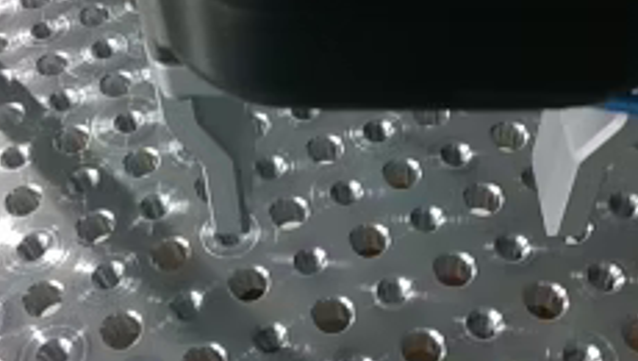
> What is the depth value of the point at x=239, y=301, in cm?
18 centimeters
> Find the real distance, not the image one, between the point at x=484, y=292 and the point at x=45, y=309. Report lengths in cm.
10 centimeters
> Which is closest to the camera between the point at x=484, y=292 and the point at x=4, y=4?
the point at x=484, y=292
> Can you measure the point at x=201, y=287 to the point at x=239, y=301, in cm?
1 centimeter
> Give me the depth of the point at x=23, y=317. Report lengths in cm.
19 centimeters
